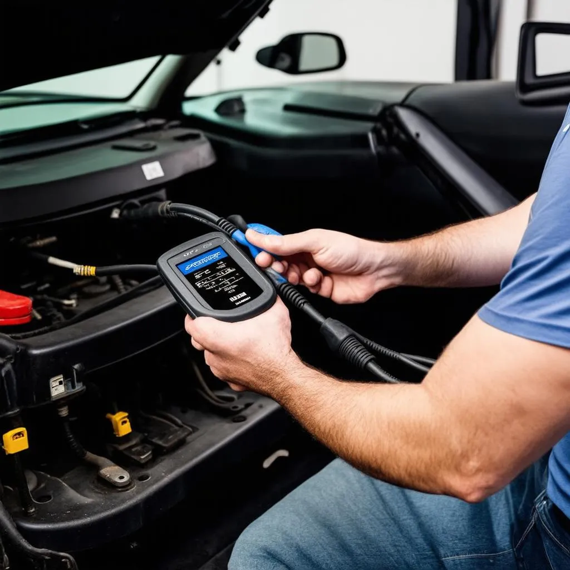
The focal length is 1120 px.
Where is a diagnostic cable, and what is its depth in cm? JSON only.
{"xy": [255, 285], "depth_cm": 147.4}
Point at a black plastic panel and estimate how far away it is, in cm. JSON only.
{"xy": [156, 482], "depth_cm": 165.8}
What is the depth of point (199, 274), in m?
1.48
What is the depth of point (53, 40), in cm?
172.7
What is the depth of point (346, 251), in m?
1.56
